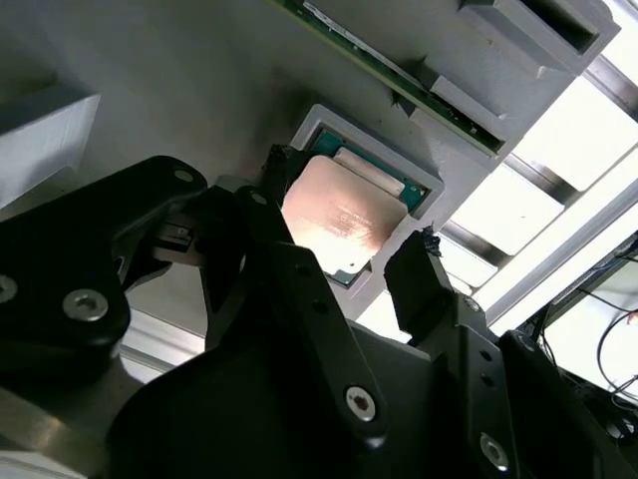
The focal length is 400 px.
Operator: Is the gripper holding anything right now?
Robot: It doesn't appear to be holding anything; its black fingers are open.
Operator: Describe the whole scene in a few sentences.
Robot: A black robot gripper with visible screws reaches over a grey fixture. A square chip with a shiny, copper-looking top sits in a recess, and a long green circuit board stands in a slot nearby. A bright surface with metal strips is visible beyond the fixture, with some dark cables at the right edge.
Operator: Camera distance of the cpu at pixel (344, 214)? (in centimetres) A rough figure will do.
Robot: I'd say 15 centimeters.
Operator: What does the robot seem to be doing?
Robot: It seems to be picking up or placing a computer chip in a grey fixture.
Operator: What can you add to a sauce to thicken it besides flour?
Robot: Cornstarch mixed with water
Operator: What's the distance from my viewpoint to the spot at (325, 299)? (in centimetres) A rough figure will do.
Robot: That's 8 centimeters.
